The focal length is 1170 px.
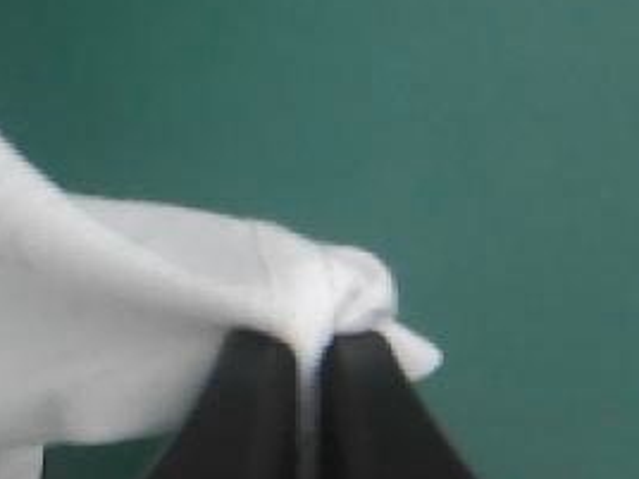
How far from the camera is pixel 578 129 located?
329 millimetres

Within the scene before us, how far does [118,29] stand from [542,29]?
0.12 meters

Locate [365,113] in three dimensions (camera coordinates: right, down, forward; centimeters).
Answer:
(1.3, -3.5, 32.9)

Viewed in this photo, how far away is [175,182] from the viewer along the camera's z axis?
0.32 metres

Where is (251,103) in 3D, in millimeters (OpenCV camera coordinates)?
(-19, -38, 330)

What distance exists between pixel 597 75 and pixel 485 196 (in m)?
0.05

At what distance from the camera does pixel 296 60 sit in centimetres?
33.4

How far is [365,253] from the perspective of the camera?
31.7cm

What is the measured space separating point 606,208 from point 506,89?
0.04 metres

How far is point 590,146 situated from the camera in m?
0.33

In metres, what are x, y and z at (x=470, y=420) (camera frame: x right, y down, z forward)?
(0.038, 0.045, 0.305)

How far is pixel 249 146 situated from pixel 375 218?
0.04 metres

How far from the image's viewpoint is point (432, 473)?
0.09m

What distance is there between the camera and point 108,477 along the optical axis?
0.29 m

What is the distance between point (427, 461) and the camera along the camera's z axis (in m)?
0.09

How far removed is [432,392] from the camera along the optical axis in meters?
0.31

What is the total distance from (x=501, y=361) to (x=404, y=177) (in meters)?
0.06

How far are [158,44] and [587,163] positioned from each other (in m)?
0.13
